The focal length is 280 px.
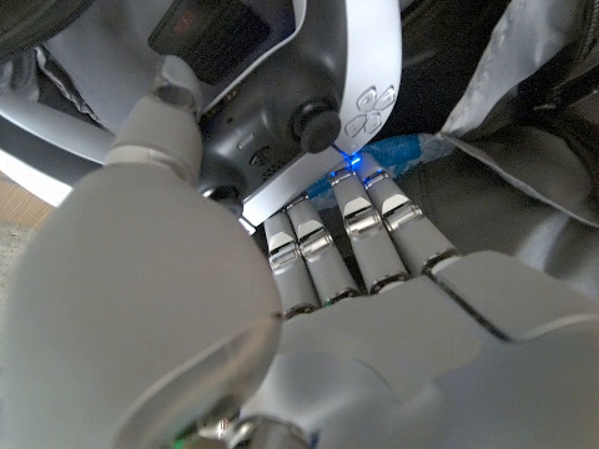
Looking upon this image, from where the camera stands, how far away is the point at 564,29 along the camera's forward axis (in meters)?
0.12

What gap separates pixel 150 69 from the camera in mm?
182

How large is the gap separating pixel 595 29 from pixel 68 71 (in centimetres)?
28.3

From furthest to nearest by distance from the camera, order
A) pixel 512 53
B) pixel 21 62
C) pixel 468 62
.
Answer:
1. pixel 468 62
2. pixel 21 62
3. pixel 512 53

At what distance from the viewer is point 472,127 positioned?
0.14 metres

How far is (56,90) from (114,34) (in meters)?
0.06

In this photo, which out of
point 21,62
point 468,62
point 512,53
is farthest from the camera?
point 468,62

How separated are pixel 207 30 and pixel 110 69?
0.07 m

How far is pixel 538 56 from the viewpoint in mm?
125

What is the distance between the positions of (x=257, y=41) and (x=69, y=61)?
0.12 meters

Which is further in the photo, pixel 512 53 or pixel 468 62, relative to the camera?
pixel 468 62

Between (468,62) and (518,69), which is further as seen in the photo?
(468,62)

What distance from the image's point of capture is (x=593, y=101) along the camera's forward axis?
15.7 cm

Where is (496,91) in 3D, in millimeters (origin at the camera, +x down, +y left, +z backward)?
(-59, -95, -133)

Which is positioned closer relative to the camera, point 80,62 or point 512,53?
point 512,53

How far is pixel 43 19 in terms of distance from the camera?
0.13m

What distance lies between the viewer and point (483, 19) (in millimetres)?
175

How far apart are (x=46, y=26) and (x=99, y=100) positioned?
0.247ft

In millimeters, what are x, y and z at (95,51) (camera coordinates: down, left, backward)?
(-95, 122, -173)

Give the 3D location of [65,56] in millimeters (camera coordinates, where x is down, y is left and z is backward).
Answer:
(-93, 142, -176)

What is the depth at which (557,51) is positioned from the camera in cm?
12.4

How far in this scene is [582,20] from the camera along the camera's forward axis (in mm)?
114

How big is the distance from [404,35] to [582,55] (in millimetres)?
93
